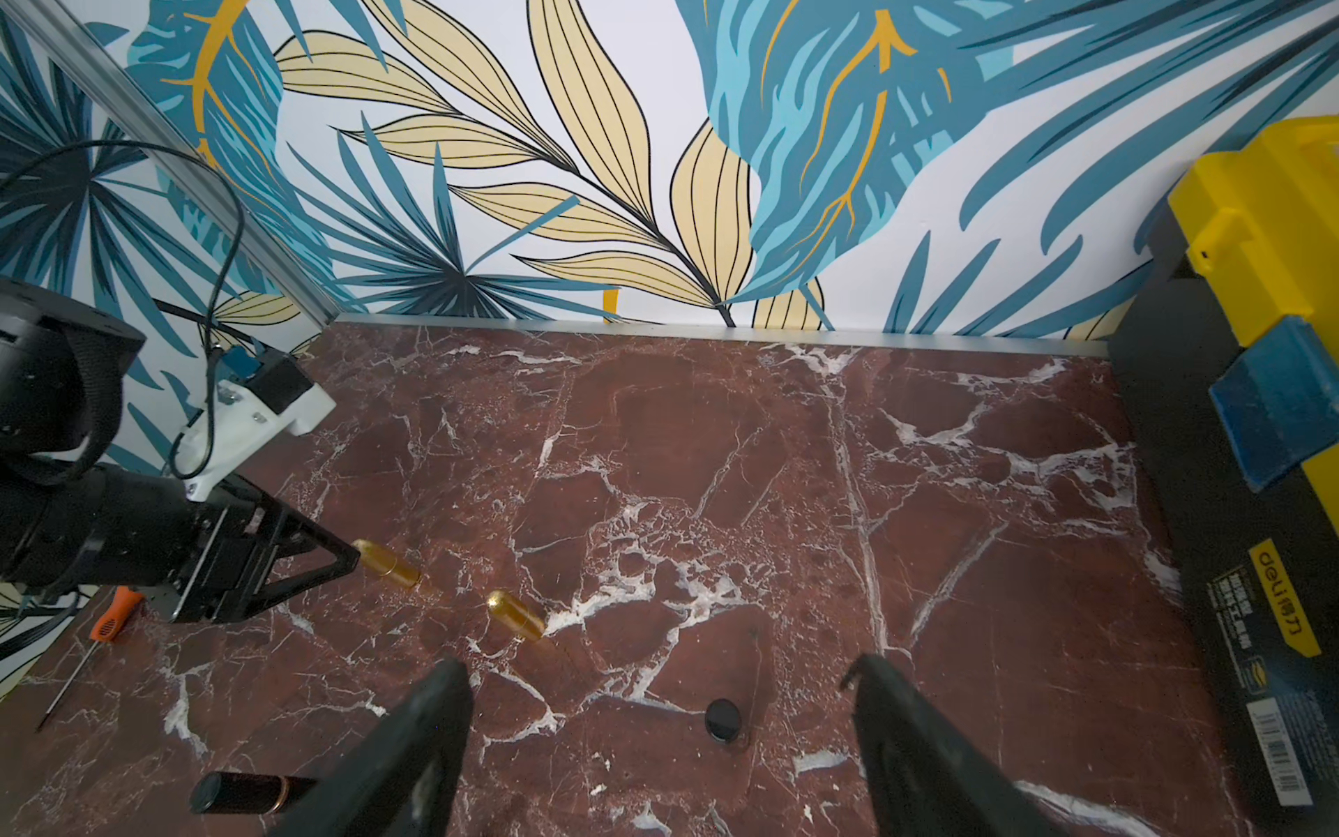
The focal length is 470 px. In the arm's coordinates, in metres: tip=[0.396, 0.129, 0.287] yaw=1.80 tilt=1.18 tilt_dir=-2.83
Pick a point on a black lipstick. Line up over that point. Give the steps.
Black lipstick: pixel (722, 717)
Going straight down, the gripper lands at: (741, 796)
Error right in the image ~ -0.002 m
Error up in the image ~ 0.026 m
Image right, in the arm's axes = (cos(yaw), sin(yaw)) = (cos(1.80), sin(1.80)) = (-0.227, 0.974)
Image up, in the arm's axes = (-sin(yaw), cos(yaw)) = (-0.974, -0.227)
Move = error right * image right + error up * image up = -0.002 * (-0.227, 0.974) + 0.026 * (-0.974, -0.227) = (-0.025, -0.008) m
New position = tip + move = (0.396, 0.129) + (-0.025, -0.008) = (0.371, 0.121) m
Distance to move = sqrt((-0.025)**2 + (-0.008)**2) = 0.026 m
Lined up before the move (within 0.02 m)? 0.026 >= 0.02, so no
